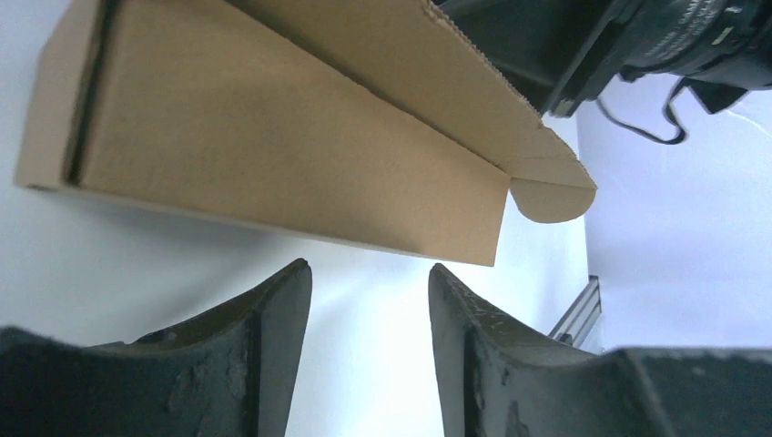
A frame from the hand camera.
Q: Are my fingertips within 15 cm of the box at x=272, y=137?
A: Yep.
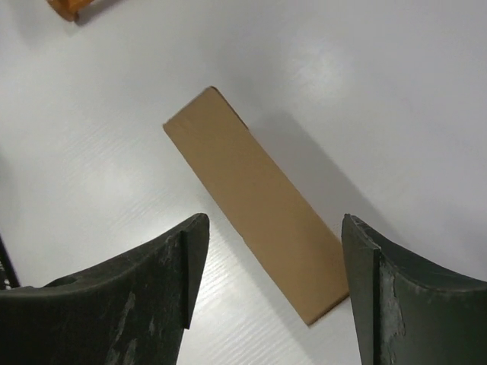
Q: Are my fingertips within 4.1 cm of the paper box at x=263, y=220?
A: Nope.
